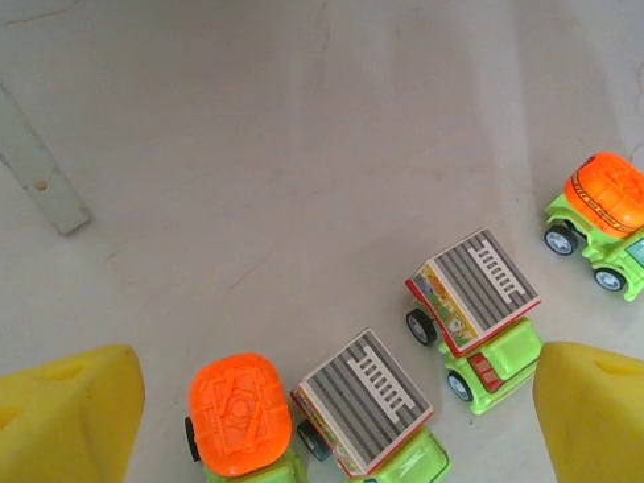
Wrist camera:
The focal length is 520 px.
Operator: Which way should the orange-topped truck @ (611, 207) be pushed to move it toward the middle of the photo, right or left?
Robot: Left.
Operator: To widen the gap between the grey-topped truck @ (368, 403) and the orange-topped truck @ (611, 207) by moving only the orange-topped truck @ (611, 207), should it be shoved right or left in the image?
Robot: Right.
